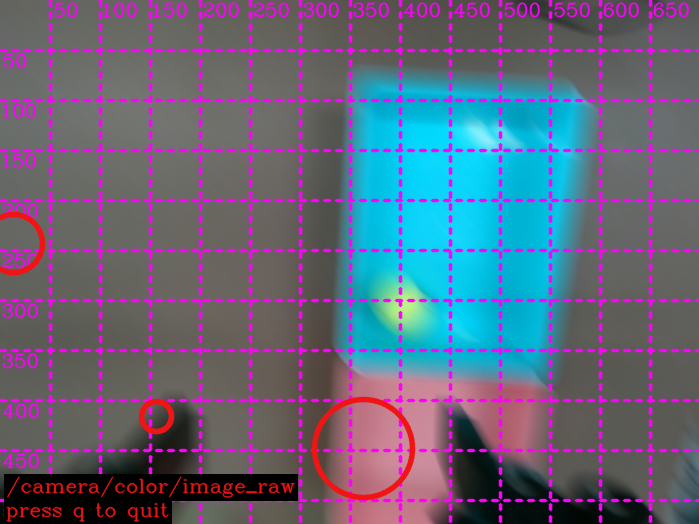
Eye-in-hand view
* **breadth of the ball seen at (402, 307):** 6.8 centimeters
